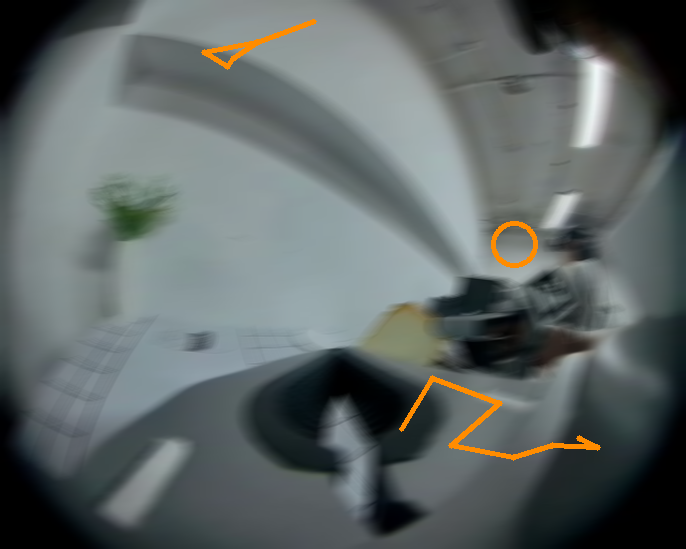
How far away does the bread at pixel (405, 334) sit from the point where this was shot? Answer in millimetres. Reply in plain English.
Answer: Its depth is about 235 millimeters.
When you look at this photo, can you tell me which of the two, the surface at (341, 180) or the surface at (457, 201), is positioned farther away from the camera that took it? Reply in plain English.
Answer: The surface at (457, 201) sits farther back.
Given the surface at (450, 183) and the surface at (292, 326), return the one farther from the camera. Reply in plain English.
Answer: the surface at (450, 183)
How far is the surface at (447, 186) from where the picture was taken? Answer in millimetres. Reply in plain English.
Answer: It's 941 millimeters away.
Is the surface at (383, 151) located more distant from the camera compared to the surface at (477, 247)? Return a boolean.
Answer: false
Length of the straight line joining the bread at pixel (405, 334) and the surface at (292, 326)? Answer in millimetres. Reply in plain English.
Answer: That's roughly 453 millimeters.
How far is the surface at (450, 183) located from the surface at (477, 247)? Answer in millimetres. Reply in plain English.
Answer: approx 1728 millimeters
